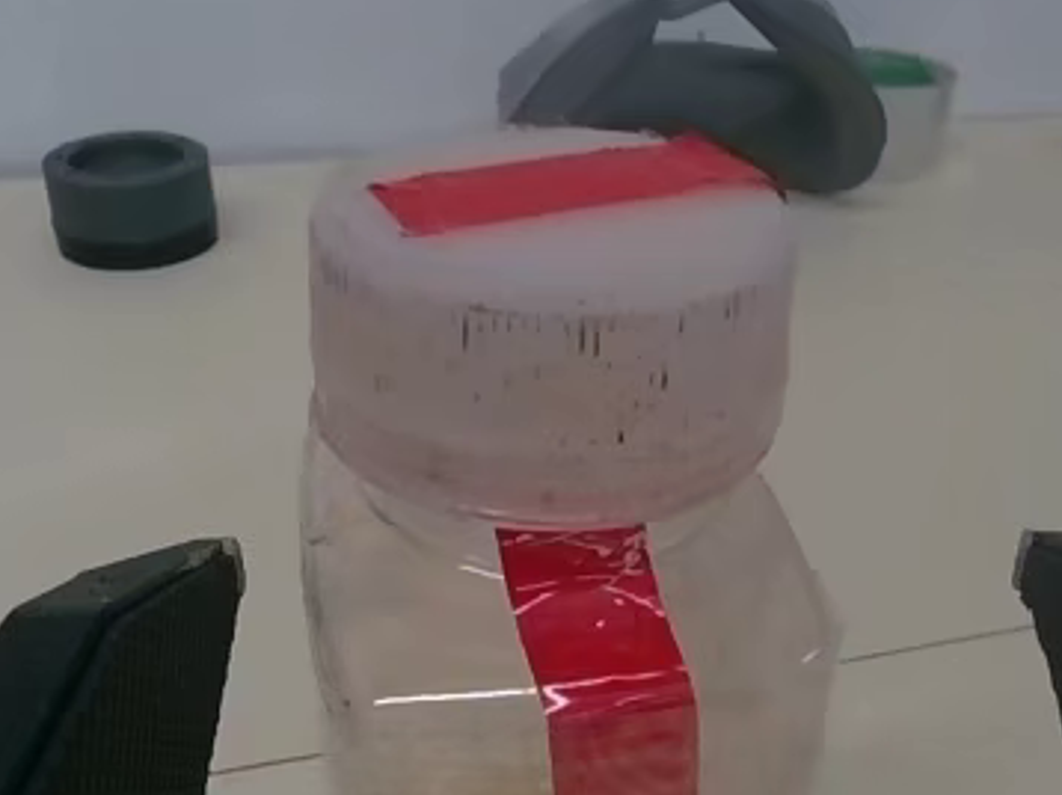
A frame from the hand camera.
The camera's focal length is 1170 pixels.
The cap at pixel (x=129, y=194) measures 6.0 centimetres across.
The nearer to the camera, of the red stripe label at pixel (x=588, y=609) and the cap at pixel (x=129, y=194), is the red stripe label.
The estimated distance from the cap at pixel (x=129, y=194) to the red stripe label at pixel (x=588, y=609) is 40.1 centimetres.
